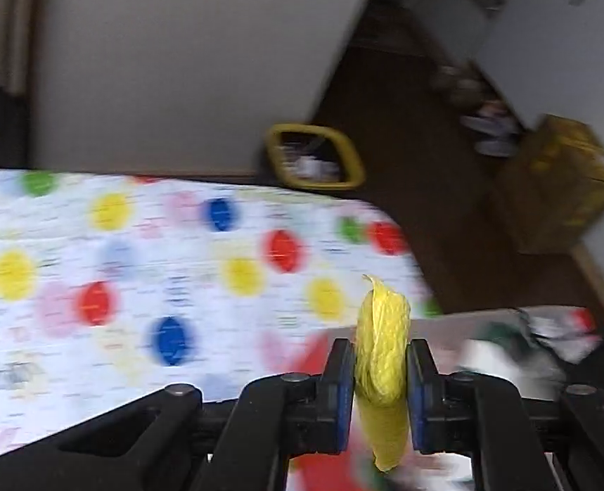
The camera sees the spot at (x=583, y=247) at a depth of 1.910 m.
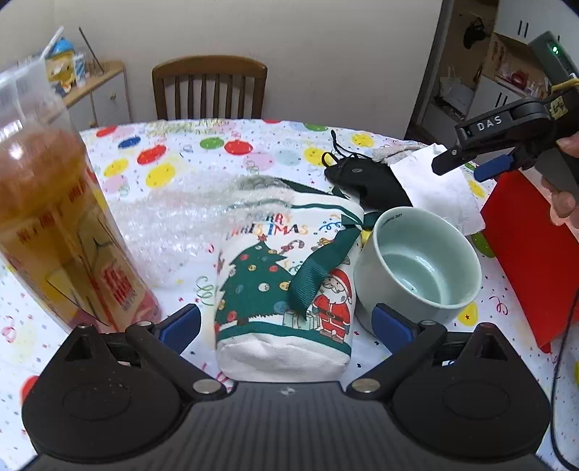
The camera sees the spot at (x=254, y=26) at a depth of 0.769 m.
